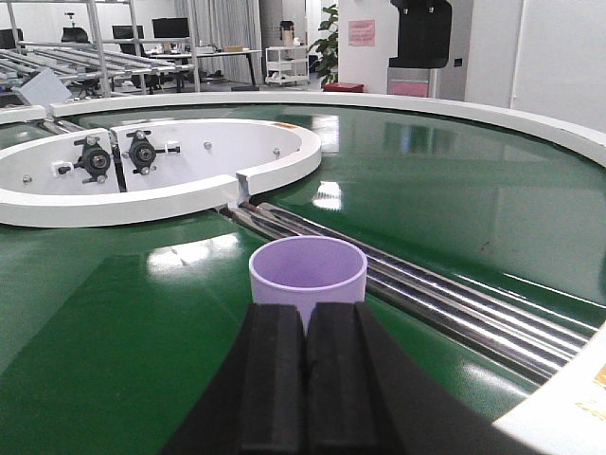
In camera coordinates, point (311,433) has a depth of 6.8 cm.
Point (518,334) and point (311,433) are 36.9 cm apart.
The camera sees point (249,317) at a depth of 11.3 cm.
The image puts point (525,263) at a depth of 49.3 cm.
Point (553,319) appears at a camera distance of 40.0 cm.
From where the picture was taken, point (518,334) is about 38.5 cm away.
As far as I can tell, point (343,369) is 8.7 cm from the camera.
